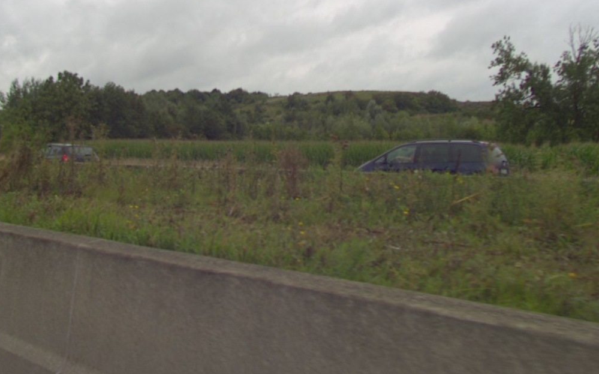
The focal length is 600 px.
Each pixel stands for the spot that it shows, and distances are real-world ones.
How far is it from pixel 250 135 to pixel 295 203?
116cm

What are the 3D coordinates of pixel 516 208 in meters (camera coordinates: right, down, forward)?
(1.59, 0.14, 4.66)

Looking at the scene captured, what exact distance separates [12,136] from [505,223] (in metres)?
6.02

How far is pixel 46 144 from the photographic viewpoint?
6.89 metres

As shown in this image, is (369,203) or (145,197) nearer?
(369,203)

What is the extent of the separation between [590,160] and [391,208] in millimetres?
1581

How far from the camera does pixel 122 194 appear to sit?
591 cm

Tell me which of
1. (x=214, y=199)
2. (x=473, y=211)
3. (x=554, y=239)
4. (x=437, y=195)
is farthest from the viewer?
(x=214, y=199)

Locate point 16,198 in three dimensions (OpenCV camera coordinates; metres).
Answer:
(-3.14, 0.14, 6.39)

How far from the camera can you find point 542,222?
4.06 m

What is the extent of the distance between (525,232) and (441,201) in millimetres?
1155

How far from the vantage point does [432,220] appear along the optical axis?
452 cm

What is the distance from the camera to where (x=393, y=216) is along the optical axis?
453 cm

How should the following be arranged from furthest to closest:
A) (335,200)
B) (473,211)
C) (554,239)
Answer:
(335,200), (473,211), (554,239)

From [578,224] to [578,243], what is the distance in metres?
0.18

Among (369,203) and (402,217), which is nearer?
(402,217)

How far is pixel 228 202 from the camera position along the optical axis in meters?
5.65

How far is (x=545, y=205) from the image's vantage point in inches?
169

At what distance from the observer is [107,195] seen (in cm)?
602

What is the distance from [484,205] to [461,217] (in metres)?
0.23

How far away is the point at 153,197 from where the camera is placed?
5683mm

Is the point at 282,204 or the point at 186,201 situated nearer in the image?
the point at 282,204

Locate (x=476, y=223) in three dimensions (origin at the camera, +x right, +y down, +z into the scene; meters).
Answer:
(1.12, 0.22, 4.04)
